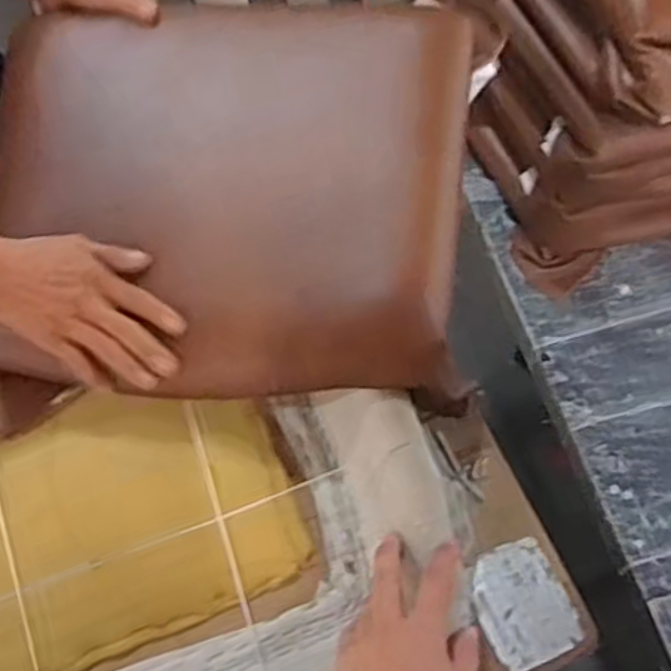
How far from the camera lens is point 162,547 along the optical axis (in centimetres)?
72.5

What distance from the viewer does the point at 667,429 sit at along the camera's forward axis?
1.085 m

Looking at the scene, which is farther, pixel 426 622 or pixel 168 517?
pixel 168 517

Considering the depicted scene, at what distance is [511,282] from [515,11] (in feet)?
1.188

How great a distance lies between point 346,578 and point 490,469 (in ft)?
0.536

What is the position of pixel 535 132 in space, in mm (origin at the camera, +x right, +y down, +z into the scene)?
(270, -272, 1145)

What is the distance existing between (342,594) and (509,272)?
0.648 meters

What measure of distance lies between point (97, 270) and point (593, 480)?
0.667m

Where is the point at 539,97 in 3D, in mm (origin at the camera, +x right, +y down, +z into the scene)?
(267, -309, 1110)

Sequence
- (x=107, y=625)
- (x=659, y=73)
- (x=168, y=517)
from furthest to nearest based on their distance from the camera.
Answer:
(x=659, y=73)
(x=168, y=517)
(x=107, y=625)

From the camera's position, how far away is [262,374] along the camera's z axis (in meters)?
0.745

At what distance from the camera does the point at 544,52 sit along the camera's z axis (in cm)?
107.4

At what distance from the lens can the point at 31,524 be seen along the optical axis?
732 millimetres

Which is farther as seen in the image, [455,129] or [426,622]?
[455,129]

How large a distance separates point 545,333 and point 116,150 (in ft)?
2.075

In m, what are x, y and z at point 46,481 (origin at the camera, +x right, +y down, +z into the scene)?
(-0.253, 0.129, 0.747)

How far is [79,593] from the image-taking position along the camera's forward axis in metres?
0.698

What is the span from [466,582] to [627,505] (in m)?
0.409

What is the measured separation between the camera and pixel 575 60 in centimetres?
102.4

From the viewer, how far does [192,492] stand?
0.785m

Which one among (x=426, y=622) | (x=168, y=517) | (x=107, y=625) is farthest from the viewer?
(x=168, y=517)

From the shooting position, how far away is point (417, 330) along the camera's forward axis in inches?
28.94

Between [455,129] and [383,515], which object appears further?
[455,129]
